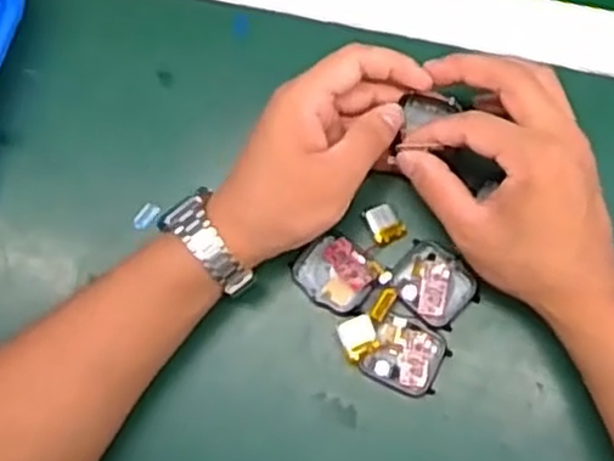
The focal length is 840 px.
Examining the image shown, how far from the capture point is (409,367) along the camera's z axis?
45.0cm

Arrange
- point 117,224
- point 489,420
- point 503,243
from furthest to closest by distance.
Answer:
point 117,224, point 489,420, point 503,243

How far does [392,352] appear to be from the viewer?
1.487 ft

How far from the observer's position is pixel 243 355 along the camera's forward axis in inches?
18.60

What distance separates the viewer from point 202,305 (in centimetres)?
44.1

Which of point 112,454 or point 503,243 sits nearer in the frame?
point 503,243

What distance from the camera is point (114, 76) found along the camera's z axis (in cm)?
50.9

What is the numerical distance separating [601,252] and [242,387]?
20.6 cm

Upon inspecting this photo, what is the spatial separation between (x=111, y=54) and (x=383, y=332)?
23.4 centimetres

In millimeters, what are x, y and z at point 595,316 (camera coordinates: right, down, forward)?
(139, 42, 397)

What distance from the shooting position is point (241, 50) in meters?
0.517

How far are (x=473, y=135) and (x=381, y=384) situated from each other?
0.147m

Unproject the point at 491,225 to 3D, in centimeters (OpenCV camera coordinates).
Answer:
(9.0, -0.2, 40.4)

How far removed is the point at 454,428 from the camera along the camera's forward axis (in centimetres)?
45.2

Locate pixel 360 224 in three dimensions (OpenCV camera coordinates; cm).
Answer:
(3.0, -0.3, 47.3)

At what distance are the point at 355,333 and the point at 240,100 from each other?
164 mm

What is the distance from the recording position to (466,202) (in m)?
0.412

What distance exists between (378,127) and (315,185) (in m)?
0.048

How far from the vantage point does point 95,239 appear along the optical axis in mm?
501

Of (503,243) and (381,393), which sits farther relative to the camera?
(381,393)

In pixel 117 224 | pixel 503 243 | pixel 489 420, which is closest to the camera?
pixel 503 243

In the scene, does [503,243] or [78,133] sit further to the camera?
[78,133]

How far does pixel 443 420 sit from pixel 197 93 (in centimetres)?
24.2
